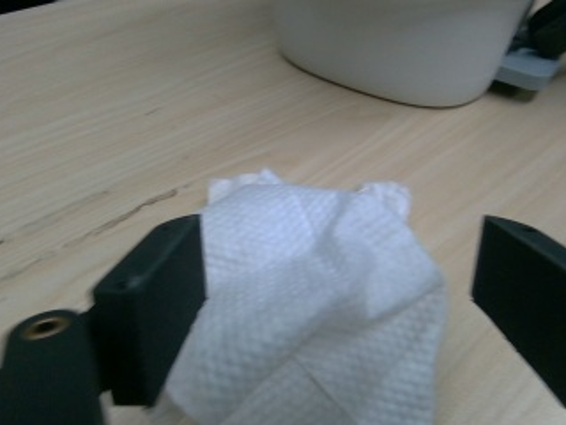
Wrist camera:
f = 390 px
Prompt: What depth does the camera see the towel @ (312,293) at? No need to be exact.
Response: 12 centimetres

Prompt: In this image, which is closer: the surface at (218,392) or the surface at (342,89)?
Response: The surface at (218,392)

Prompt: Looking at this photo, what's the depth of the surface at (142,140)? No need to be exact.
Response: 25 centimetres

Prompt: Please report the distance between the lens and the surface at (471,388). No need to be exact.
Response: 14 centimetres

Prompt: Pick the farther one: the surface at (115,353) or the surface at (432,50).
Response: The surface at (432,50)

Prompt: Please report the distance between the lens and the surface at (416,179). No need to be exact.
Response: 22 centimetres

